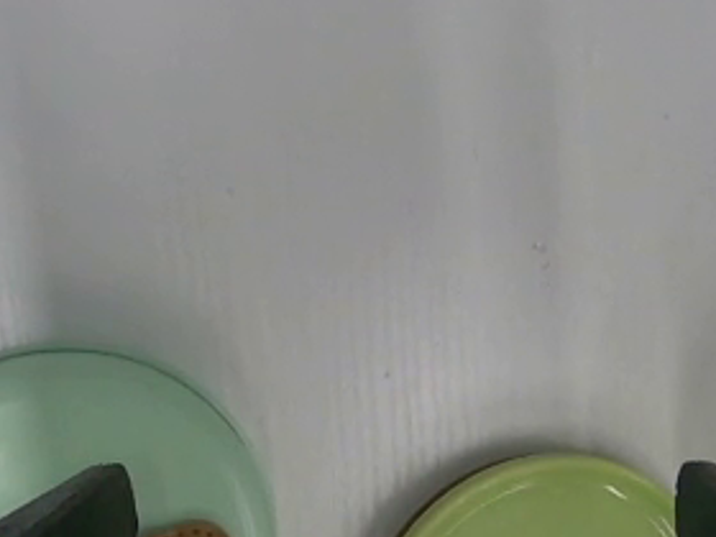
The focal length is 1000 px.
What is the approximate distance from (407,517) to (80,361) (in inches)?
4.01

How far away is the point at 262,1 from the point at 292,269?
0.07m

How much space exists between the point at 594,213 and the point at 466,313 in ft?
0.16

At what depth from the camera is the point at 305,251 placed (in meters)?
0.28

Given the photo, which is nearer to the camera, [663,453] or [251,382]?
[251,382]

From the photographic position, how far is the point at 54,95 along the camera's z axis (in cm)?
26.1

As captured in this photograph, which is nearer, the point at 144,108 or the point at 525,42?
the point at 144,108

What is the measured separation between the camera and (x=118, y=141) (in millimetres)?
265

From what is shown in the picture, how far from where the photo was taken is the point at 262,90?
0.27 m

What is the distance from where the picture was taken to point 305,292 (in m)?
0.28

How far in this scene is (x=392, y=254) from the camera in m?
0.28

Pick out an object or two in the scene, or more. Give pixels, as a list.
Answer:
- mint flat lid (19,484)

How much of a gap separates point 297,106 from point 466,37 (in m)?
0.05

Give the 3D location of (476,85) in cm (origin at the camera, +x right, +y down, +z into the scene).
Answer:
(3.4, -5.2, 28.9)

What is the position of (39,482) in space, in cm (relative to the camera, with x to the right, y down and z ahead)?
(-7.6, 5.1, 23.8)

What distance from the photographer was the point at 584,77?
0.973ft

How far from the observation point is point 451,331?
0.942 feet

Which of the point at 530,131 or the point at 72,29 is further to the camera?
the point at 530,131
